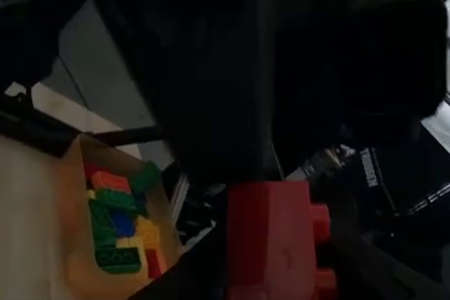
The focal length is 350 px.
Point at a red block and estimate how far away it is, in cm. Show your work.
Position in the image: (278, 225)
Edge pixels: (228, 253), (315, 253)
Size in the image = 315 - 228 = 87 px
True size ≈ 2.0 cm
Distance from the camera = focal length * true size / size in the image = 350 * 2.0 / 87 = 8.0 cm
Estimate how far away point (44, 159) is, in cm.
55.0
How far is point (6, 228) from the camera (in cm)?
42.6
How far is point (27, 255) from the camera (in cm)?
42.6
